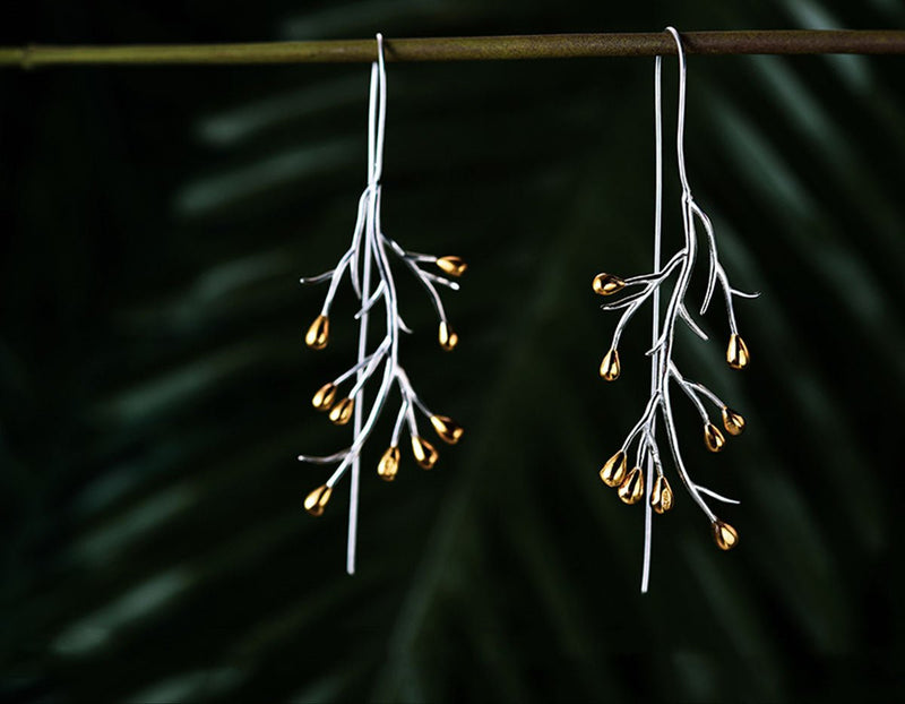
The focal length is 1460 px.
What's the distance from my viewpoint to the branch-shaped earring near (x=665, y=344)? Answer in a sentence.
The camera is 0.170 meters from the branch-shaped earring near (x=665, y=344).
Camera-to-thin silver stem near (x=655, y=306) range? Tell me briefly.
Approximately 0.168 meters.
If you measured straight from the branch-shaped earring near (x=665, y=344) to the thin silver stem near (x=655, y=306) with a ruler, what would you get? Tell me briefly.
Estimated: 0.005 meters.
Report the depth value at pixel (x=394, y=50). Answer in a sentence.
I'd estimate 0.167 meters.
